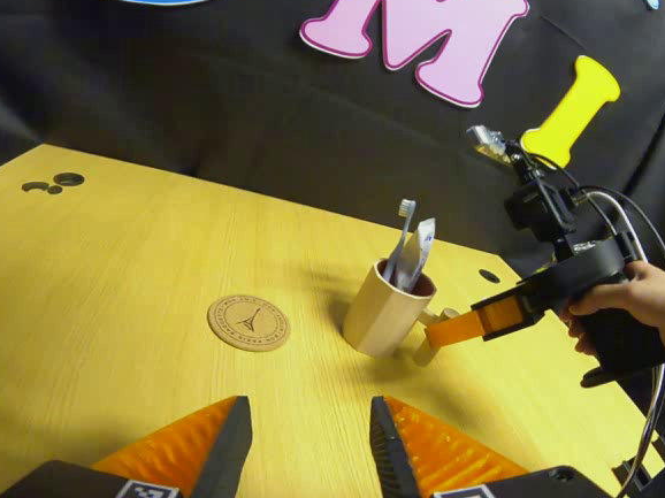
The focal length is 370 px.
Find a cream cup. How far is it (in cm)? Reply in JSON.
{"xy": [383, 314], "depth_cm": 38.5}
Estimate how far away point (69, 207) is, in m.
0.44
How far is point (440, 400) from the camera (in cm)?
37.3
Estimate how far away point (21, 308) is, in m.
0.27
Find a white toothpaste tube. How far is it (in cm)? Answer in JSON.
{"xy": [422, 249], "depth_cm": 38.5}
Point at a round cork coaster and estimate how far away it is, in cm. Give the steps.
Location: (249, 322)
Edges: (208, 323), (289, 323)
Span in the image = 289 - 208 = 81 px
True span: about 9.1 cm
Distance from the camera = focal length * true span / span in the image = 370 * 9.1 / 81 = 41.6 cm
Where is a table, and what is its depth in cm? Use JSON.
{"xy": [43, 335], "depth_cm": 25.9}
